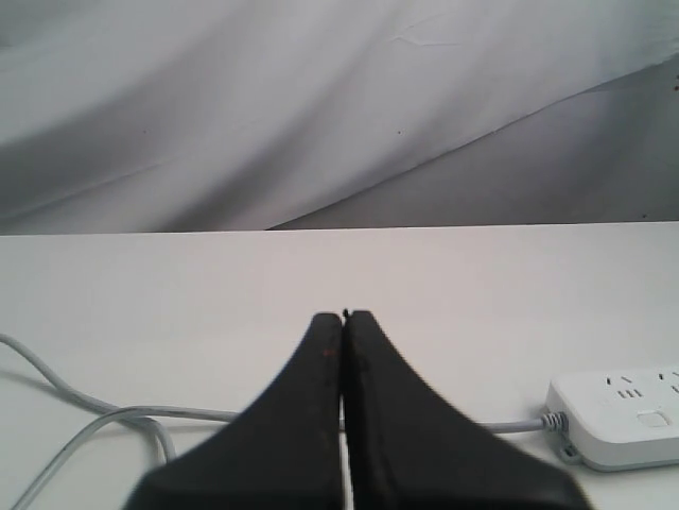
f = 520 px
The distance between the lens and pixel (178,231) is 0.837 m.
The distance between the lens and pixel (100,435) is 0.369 m.
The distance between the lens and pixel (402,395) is 0.080 m.
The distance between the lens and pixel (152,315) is 0.511 m.
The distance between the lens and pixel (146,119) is 0.774 m.
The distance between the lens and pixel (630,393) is 0.367 m.
